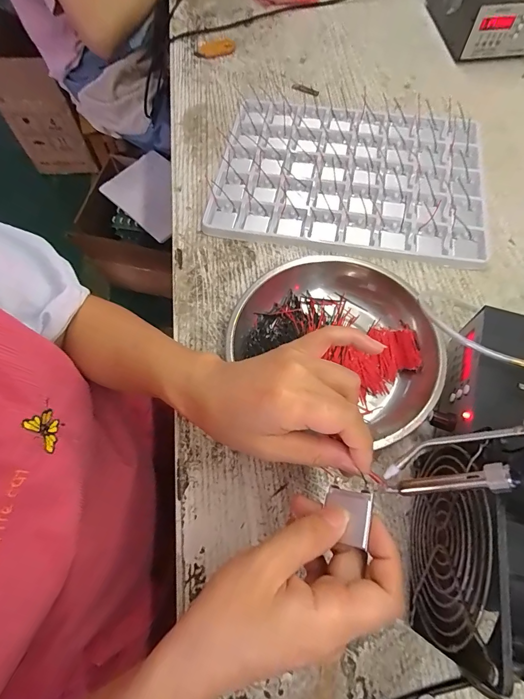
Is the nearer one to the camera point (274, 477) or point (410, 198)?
point (274, 477)

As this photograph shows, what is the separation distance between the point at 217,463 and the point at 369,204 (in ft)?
1.068

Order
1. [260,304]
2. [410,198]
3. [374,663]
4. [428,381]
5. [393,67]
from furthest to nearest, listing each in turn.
[393,67] → [410,198] → [260,304] → [428,381] → [374,663]

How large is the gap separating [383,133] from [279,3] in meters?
0.366

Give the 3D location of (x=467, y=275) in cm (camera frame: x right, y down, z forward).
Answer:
(21.6, -7.8, 38.6)

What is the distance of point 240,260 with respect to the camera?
16.00 inches

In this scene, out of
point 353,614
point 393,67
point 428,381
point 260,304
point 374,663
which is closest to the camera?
point 353,614

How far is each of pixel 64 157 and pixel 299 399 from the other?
145.9cm

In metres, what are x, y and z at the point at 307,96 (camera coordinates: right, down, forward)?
(0.064, -0.351, 0.511)

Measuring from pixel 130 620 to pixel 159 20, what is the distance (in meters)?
1.191

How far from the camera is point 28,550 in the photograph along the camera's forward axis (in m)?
0.248

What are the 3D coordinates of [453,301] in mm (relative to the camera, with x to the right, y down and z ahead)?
(193, -49, 370)

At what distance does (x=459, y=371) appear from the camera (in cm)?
31.4

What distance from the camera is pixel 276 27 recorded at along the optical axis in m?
0.589

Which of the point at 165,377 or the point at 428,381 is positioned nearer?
the point at 165,377

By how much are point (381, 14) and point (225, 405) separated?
0.730 meters

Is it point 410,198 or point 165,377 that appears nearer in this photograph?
point 165,377

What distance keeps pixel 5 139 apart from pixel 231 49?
218.5 cm

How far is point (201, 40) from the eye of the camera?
0.579m

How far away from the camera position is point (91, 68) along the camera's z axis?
81.7cm

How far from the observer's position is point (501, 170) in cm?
45.0

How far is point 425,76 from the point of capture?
526 millimetres

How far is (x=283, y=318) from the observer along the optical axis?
0.369 m
